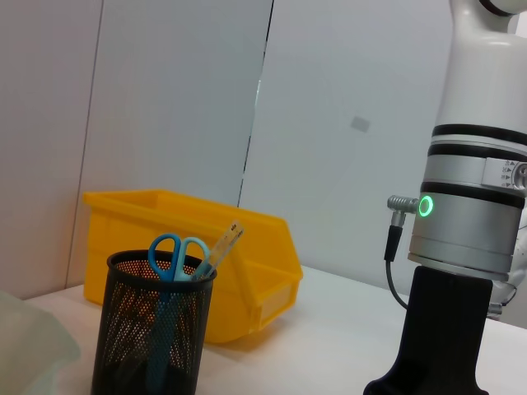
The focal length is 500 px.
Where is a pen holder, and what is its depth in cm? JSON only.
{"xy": [154, 318], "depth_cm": 35.3}
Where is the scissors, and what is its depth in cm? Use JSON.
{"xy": [174, 273], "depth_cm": 40.2}
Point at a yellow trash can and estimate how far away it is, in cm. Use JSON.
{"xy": [264, 261], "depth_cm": 59.8}
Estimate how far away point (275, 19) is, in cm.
89.7
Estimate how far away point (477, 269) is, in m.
0.307
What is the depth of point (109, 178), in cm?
61.6
